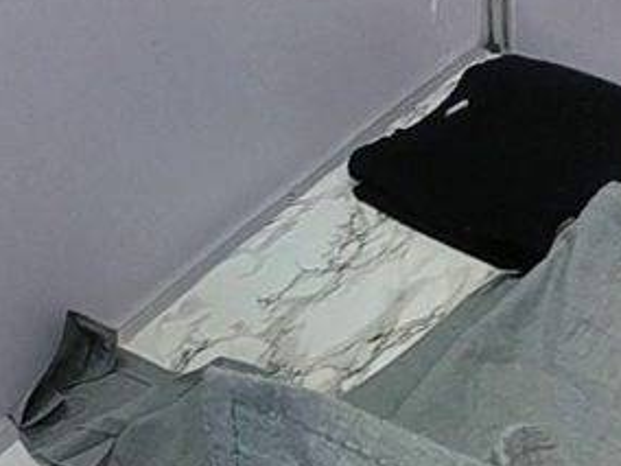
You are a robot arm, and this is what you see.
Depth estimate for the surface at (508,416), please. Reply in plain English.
It's roughly 55.1 cm from the lens.
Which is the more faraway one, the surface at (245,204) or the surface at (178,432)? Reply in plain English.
The surface at (245,204) is the farther one.
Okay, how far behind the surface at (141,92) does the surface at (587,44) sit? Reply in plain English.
It's 24.4 cm deeper.
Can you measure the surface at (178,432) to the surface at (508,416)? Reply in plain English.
Around 27.2 cm.
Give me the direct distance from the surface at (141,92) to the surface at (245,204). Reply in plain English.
I'd say 19.2 cm.
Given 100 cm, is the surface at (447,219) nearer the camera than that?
Yes
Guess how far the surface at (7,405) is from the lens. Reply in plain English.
It's roughly 65.1 cm from the lens.
